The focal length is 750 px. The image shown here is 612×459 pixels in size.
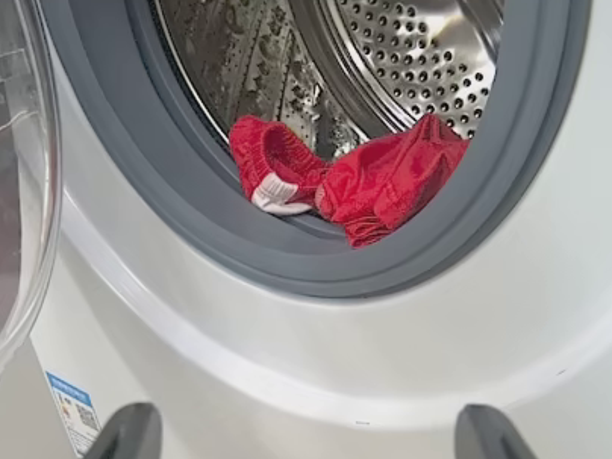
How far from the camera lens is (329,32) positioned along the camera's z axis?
824 mm

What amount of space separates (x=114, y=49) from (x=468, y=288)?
0.30m

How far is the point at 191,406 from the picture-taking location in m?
0.56

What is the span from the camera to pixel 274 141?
545 millimetres

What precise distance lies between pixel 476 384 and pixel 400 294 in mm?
65

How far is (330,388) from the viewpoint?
477 millimetres

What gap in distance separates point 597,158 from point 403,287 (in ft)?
0.42

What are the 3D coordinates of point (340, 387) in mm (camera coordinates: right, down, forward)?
(23, 102, 471)

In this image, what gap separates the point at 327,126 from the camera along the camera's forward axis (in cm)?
78.6

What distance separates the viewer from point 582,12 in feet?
1.00

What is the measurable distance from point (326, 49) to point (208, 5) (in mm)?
138

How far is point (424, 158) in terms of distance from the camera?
459 millimetres

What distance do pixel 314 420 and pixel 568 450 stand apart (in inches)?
6.74

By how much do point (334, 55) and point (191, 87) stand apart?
27.8cm

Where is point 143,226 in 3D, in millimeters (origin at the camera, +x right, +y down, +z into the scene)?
(-116, -1, 534)

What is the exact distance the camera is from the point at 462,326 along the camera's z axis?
39.6cm

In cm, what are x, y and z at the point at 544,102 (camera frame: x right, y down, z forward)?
(9.9, -5.1, 32.4)

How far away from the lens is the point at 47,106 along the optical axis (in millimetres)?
386
